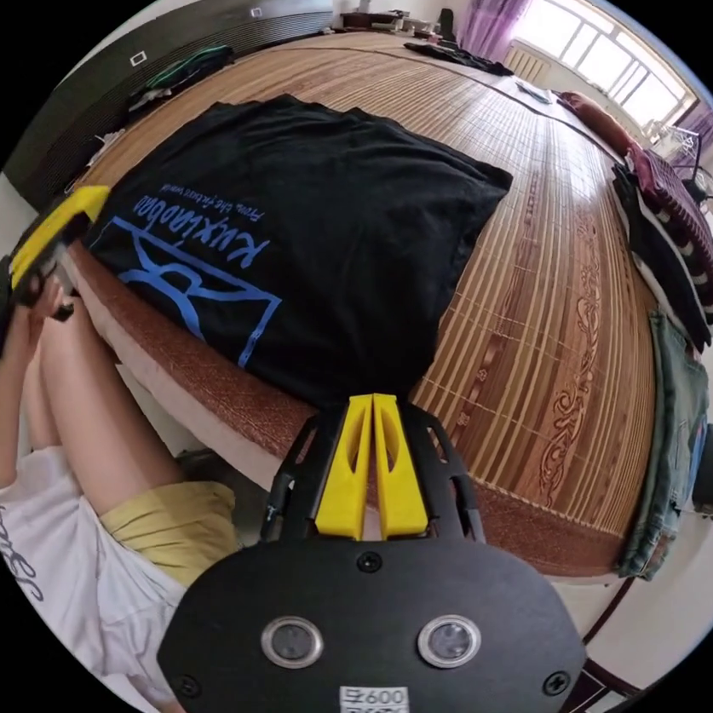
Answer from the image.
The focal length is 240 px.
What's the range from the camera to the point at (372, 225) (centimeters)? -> 29 centimeters
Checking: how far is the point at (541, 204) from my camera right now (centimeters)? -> 32 centimeters
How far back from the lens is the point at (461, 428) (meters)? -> 0.25 meters
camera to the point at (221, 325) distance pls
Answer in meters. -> 0.26 meters
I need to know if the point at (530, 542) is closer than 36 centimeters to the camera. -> yes
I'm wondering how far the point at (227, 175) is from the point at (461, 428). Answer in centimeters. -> 52 centimeters
